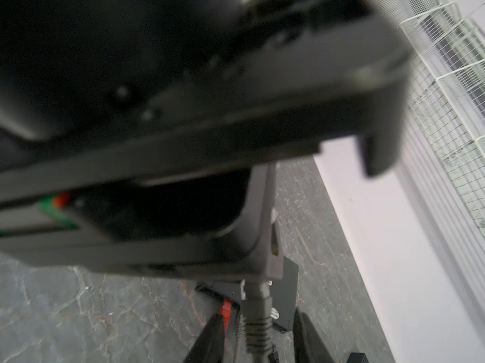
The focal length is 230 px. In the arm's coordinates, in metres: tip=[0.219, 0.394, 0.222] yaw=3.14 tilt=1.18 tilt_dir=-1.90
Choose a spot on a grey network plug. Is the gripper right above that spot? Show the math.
Grey network plug: at (257, 327)
Going straight down, the gripper lands at: (240, 329)
Gap right in the picture ≈ 0.007 m
Gap up in the picture ≈ 0.001 m
Picture right, in the arm's axes = (cos(yaw), sin(yaw)) = (cos(3.14), sin(3.14)) = (-1.000, 0.002)
Picture up, in the arm's axes = (-sin(yaw), cos(yaw)) = (-0.002, -1.000)
Move = gap right · picture right + gap up · picture up = 0.007 · (-1.000, 0.002) + 0.001 · (-0.002, -1.000) = (-0.007, -0.001) m
Target = tip + move = (0.219, 0.394) + (-0.007, -0.001) = (0.212, 0.393) m
Distance to move = √((-0.007)² + (-0.001)²) = 0.007 m
Lined up (within 0.02 m)? 0.007 < 0.02, so yes
